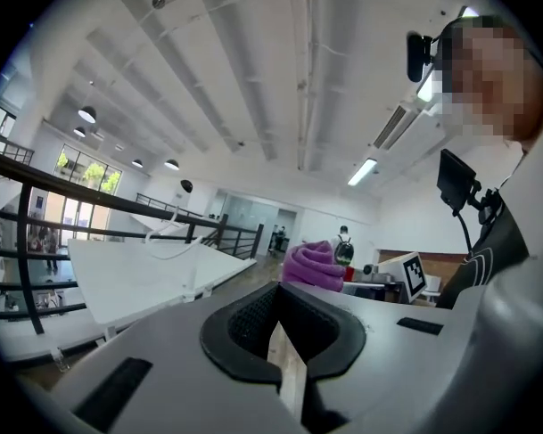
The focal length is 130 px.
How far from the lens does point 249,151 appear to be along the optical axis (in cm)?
495.7

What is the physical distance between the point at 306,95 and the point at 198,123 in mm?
3825

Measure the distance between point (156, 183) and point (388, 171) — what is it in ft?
32.925

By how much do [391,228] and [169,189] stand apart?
919.4 cm

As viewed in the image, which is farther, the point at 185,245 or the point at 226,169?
the point at 226,169

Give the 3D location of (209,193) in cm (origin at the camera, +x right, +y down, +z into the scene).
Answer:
(-266.9, -98.8, 543.7)

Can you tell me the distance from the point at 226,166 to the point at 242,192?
1422 mm

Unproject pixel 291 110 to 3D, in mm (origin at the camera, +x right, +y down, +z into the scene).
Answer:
(434, -2459, 2611)

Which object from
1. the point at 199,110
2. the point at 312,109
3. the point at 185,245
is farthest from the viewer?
the point at 199,110

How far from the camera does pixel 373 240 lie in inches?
151.09

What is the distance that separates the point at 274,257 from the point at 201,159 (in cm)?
581.5

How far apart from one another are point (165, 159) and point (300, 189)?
7349 mm

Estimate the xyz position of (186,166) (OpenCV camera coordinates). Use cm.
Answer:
(-414.9, -247.2, 576.6)

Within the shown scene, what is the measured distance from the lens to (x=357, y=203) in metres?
4.181

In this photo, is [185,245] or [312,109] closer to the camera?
[185,245]

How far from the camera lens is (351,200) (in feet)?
13.892

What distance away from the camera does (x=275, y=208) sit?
6575 millimetres

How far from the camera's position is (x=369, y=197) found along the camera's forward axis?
13.469 feet

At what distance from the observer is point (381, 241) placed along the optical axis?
349.4cm

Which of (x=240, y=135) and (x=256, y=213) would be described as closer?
(x=240, y=135)

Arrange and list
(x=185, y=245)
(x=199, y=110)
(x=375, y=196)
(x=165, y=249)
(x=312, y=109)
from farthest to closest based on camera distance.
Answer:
(x=375, y=196)
(x=199, y=110)
(x=312, y=109)
(x=185, y=245)
(x=165, y=249)

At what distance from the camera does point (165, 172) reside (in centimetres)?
597.1

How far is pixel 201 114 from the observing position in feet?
10.900
